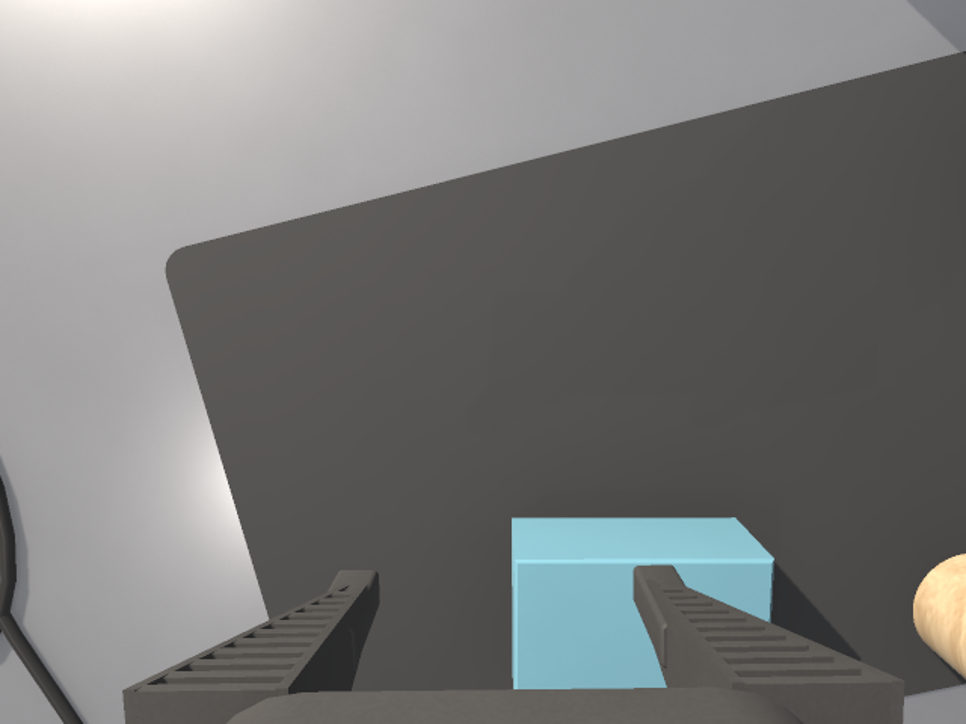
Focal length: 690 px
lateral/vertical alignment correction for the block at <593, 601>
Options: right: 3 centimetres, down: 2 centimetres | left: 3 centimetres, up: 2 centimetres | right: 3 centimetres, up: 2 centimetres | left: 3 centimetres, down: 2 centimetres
right: 3 centimetres, down: 2 centimetres
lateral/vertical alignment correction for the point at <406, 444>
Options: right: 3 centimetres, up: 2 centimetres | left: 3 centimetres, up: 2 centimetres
left: 3 centimetres, up: 2 centimetres
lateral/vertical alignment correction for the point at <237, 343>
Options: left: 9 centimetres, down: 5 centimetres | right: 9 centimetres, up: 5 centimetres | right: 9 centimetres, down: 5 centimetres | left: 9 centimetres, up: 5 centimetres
left: 9 centimetres, up: 5 centimetres
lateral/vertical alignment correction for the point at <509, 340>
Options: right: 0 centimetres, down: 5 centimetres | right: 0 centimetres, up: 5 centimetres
right: 0 centimetres, up: 5 centimetres
